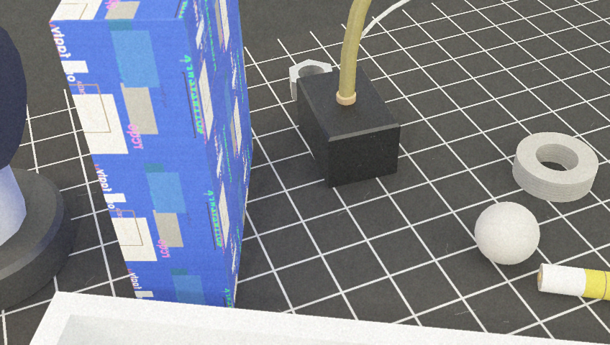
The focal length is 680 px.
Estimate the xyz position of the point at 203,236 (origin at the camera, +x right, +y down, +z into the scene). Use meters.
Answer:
(-0.059, 0.037, 0.396)

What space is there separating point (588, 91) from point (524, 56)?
0.241 ft

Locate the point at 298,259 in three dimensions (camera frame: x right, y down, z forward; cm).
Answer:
(-0.4, 6.1, 48.3)

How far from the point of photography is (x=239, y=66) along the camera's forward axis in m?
0.489

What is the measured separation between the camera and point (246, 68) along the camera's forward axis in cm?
66.1

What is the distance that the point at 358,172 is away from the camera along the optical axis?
1.737 feet

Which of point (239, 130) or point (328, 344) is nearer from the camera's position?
point (328, 344)

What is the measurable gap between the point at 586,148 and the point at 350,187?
0.612 ft

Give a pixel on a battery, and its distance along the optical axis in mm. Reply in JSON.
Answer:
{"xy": [574, 281], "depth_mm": 442}

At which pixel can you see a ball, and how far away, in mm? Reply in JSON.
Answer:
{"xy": [507, 233], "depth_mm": 446}

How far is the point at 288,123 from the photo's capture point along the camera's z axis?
0.597 m

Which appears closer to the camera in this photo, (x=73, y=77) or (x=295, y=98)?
(x=73, y=77)

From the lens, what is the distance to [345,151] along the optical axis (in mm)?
511

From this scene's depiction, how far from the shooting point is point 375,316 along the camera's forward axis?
1.460ft

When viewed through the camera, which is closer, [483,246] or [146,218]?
[146,218]

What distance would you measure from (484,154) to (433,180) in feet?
0.177

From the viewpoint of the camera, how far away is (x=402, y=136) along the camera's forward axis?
1.901 ft

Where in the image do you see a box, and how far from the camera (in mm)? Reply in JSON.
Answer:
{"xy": [165, 136], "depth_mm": 345}

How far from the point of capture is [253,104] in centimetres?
61.8

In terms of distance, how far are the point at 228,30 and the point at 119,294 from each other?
0.192 m
